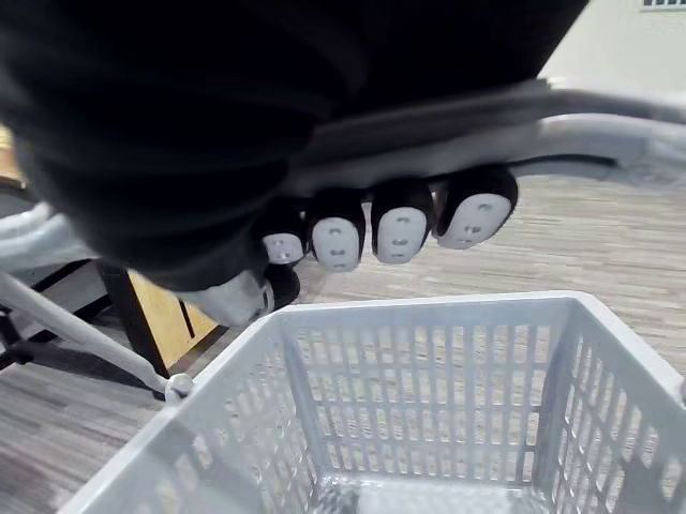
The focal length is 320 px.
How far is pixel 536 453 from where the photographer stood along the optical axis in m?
0.278

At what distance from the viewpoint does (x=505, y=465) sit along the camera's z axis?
29.4 centimetres

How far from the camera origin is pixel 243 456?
23.6 centimetres

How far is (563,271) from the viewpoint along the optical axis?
1283 millimetres

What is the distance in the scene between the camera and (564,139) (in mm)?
69

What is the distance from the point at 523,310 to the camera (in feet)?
0.802

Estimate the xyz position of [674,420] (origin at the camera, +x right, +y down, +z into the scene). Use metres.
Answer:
(0.142, 0.064, 0.132)

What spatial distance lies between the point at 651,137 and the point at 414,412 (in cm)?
28.0

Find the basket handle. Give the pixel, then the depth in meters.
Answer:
[601, 134], 0.068 meters

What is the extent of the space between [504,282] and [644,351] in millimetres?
1223

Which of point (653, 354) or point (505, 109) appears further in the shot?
point (653, 354)

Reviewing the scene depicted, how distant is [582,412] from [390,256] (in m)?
0.228

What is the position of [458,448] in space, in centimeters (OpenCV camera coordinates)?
(11.3, 16.6, 29.9)

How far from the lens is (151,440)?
0.544 ft

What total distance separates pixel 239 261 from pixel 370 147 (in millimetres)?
42

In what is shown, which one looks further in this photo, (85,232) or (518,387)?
(518,387)

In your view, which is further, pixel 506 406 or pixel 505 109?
pixel 506 406

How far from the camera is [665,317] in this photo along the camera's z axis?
101.5 centimetres
